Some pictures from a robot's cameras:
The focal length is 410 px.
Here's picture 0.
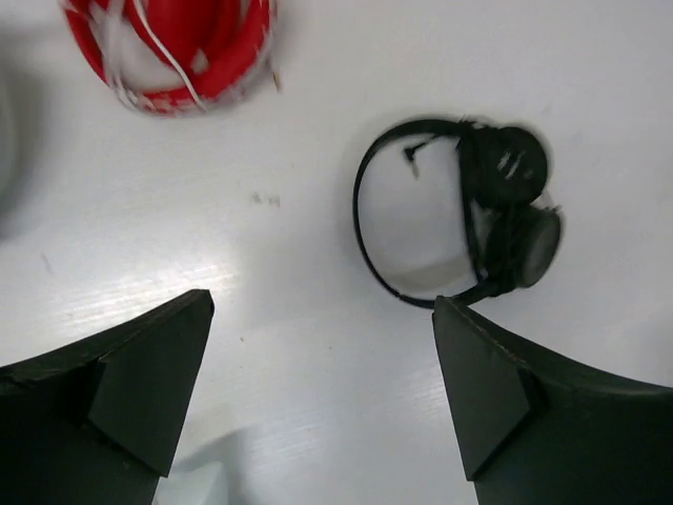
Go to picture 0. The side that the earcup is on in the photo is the right.
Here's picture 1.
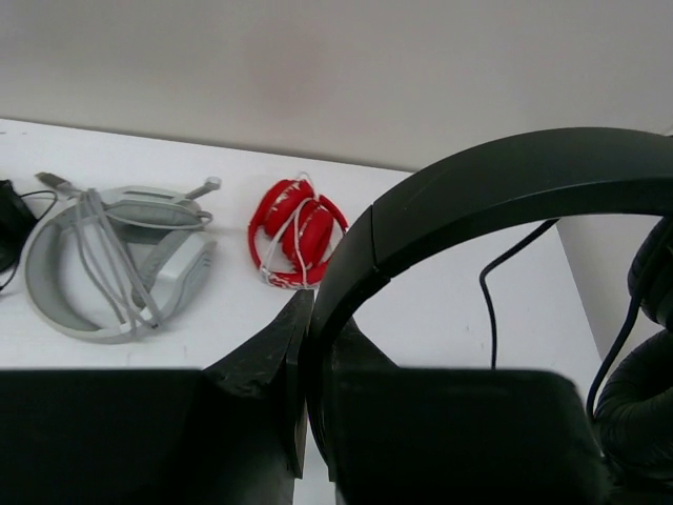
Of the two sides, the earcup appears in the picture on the right.
